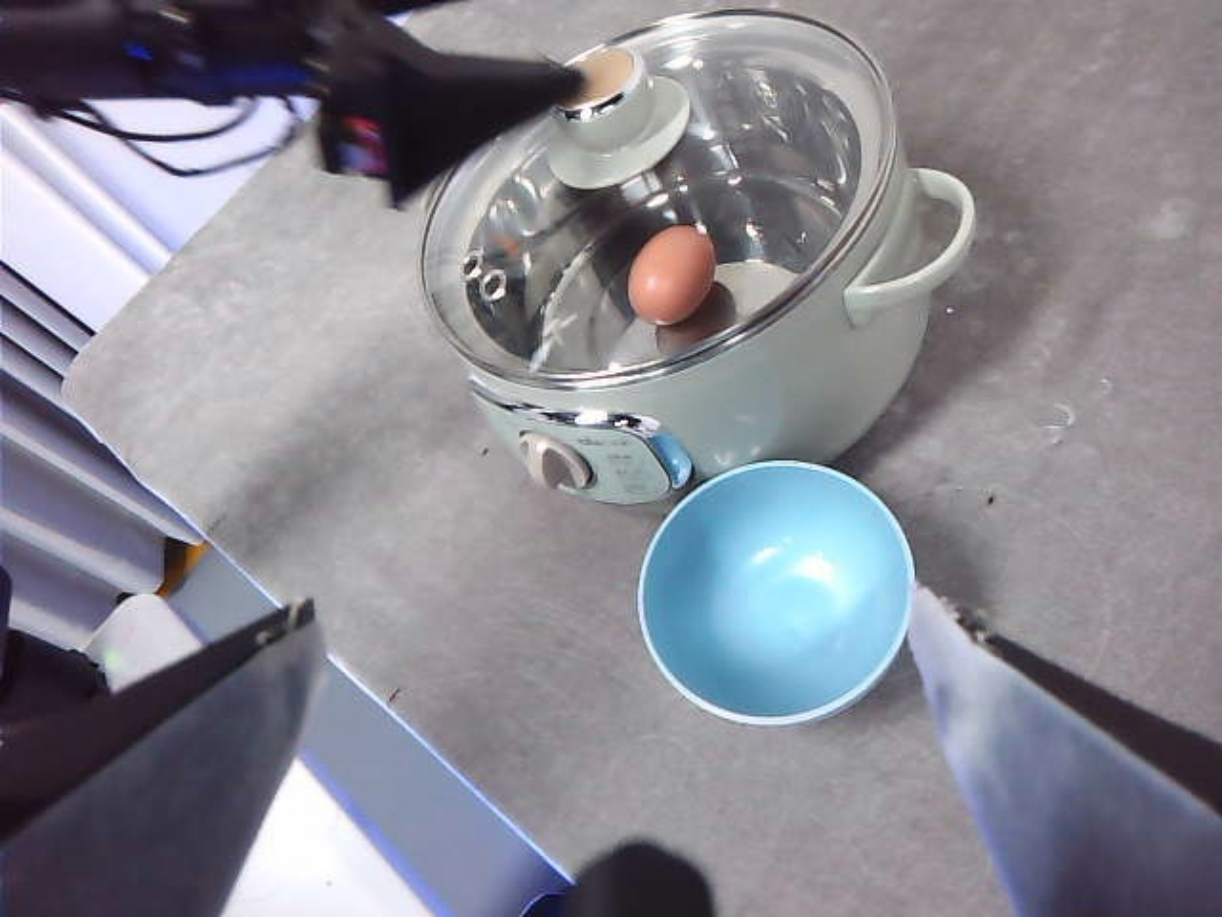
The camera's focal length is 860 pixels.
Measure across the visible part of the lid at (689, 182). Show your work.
True size ≈ 22.4 cm
Edge pixels: (473, 362), (855, 45)
Apparent size = √((855 − 473)² + (362 − 45)²) = 496 px
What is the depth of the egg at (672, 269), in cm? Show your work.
True size ≈ 5.1 cm
Edge pixels: (672, 226), (672, 323)
Apparent size = 323 − 226 = 97 px
Distance from the camera = focal length × true size ÷ apparent size = 860 × 5.1 ÷ 97 = 45.2 cm
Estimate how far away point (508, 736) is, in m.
0.438
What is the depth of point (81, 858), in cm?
7.9
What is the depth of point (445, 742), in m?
0.449
